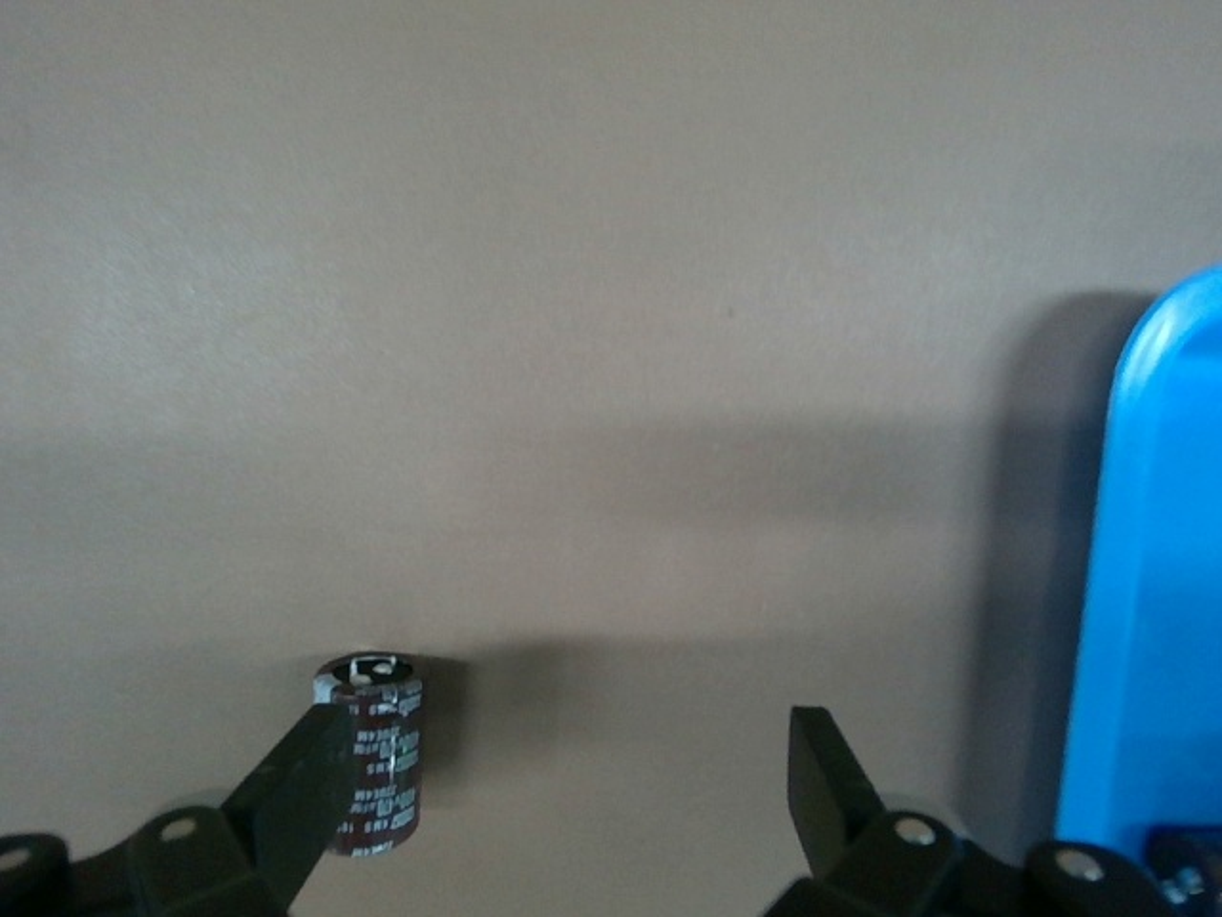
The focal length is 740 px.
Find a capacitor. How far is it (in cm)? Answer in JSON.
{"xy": [379, 686], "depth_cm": 19.3}
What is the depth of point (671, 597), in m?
0.23
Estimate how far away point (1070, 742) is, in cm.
21.0
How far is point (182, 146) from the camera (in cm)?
19.8
